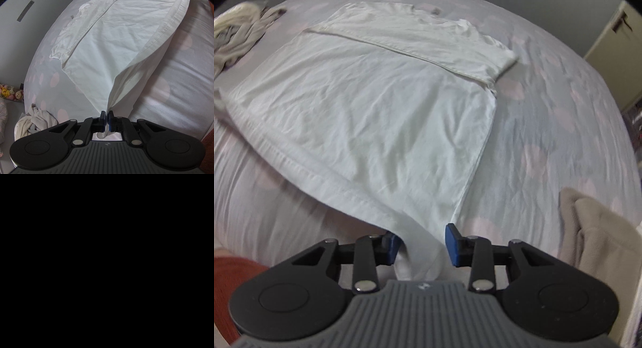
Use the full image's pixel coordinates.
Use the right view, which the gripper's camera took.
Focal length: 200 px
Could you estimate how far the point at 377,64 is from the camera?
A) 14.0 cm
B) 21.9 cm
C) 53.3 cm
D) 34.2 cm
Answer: D
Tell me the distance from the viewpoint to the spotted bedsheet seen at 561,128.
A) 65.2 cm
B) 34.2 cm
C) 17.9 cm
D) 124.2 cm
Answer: B
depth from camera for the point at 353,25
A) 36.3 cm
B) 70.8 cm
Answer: A
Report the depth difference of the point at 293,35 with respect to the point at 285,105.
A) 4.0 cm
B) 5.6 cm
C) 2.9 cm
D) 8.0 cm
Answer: B
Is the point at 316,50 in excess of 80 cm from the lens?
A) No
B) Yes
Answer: A
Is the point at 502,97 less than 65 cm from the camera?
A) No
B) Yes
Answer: B
